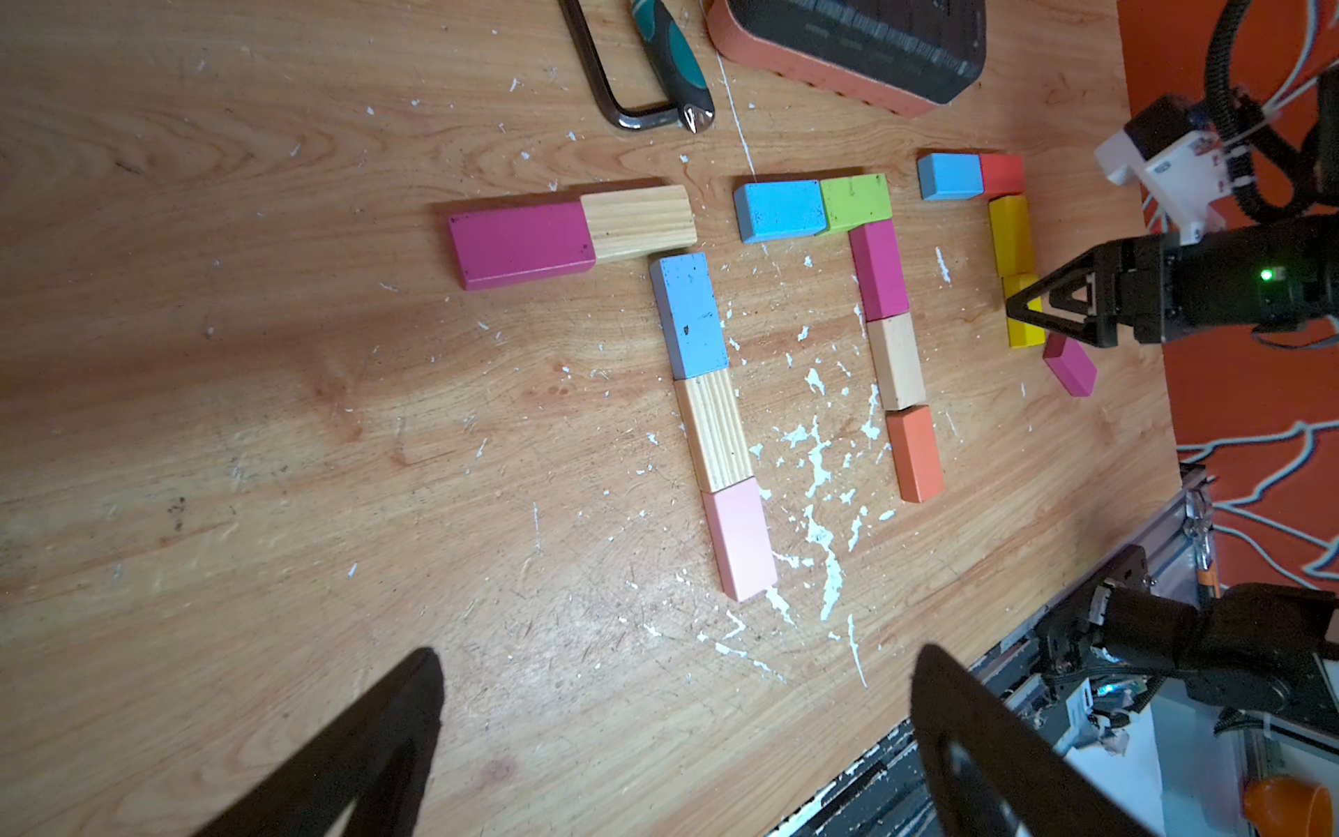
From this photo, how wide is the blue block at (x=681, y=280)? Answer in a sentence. The span of the blue block at (x=681, y=280) from edge to edge is 3.2 cm.
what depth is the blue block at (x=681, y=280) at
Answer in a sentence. In camera coordinates, the blue block at (x=681, y=280) has a depth of 24.7 cm.
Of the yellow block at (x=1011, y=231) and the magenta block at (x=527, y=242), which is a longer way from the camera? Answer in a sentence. Of the two, the yellow block at (x=1011, y=231) and the magenta block at (x=527, y=242), the farther is the yellow block.
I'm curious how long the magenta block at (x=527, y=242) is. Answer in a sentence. Along its longest axis, the magenta block at (x=527, y=242) measures 6.0 cm.
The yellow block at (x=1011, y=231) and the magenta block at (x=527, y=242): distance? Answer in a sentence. The distance of the yellow block at (x=1011, y=231) from the magenta block at (x=527, y=242) is about 39.5 cm.
